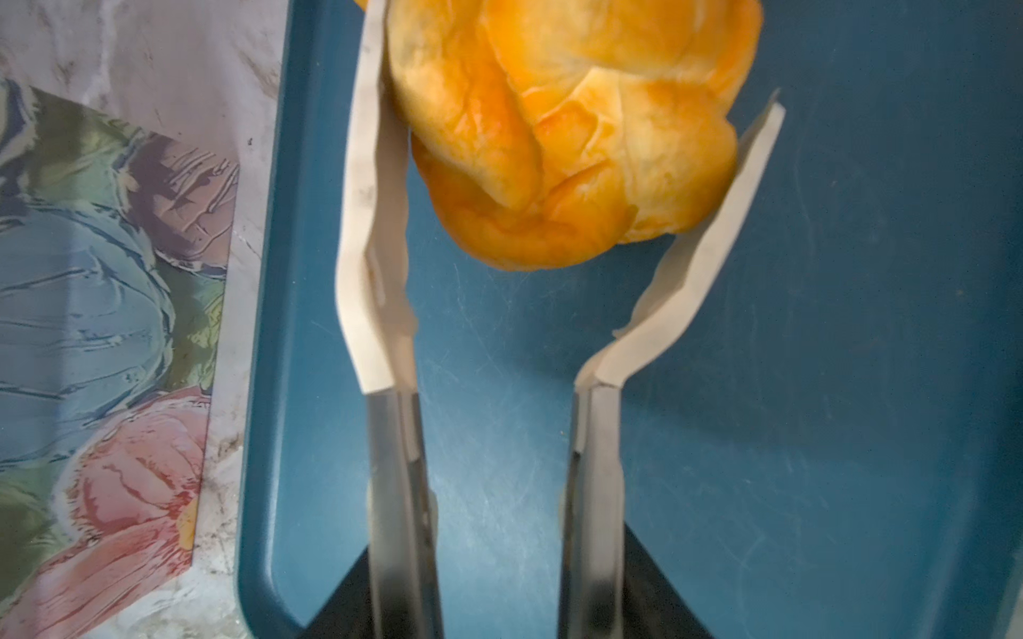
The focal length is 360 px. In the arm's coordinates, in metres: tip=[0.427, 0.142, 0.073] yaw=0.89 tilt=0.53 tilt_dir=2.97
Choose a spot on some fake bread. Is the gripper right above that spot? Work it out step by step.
Fake bread: at (565, 139)
Spot straight below the gripper: (532, 455)
Offset right in the image ≈ 0.019 m
Offset up in the image ≈ 0.088 m
Image right, in the arm's axes = (cos(yaw), sin(yaw)) = (cos(0.89), sin(0.89)) = (0.629, 0.777)
Image up, in the arm's axes = (-sin(yaw), cos(yaw)) = (-0.777, 0.629)
Move = offset right · image right + offset up · image up = 0.019 · (0.629, 0.777) + 0.088 · (-0.777, 0.629) = (-0.056, 0.070) m
New position = tip + move = (0.427, 0.142) + (-0.056, 0.070) = (0.371, 0.212) m
Length of the move = √((-0.056)² + 0.070²) = 0.090 m
Lined up (within 0.02 m)? 0.090 ≥ 0.02, so no
